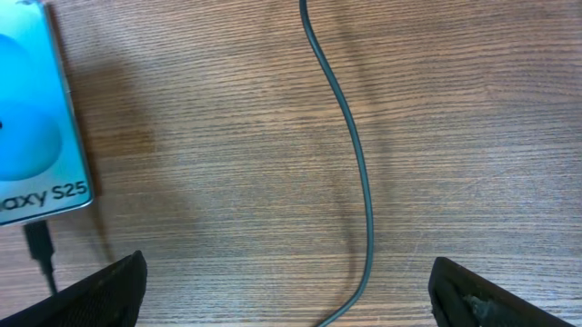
### How far would the fingers have to move in a straight line to touch the phone? Reply in plain English.
Distance is 0.192 m.

